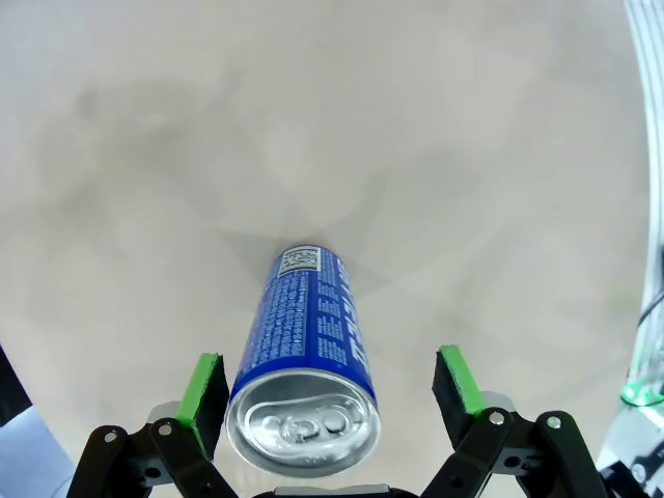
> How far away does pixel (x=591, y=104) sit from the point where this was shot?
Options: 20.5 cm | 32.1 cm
20.5 cm
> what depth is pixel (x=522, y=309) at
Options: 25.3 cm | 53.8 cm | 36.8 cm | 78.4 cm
25.3 cm
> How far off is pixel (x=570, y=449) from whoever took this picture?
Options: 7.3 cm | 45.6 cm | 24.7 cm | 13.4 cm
7.3 cm
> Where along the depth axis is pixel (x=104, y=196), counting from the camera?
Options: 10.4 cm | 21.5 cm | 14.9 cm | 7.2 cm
21.5 cm
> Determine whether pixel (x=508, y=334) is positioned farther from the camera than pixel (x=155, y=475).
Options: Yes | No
Yes
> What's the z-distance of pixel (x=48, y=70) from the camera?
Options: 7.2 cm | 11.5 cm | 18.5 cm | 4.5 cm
18.5 cm
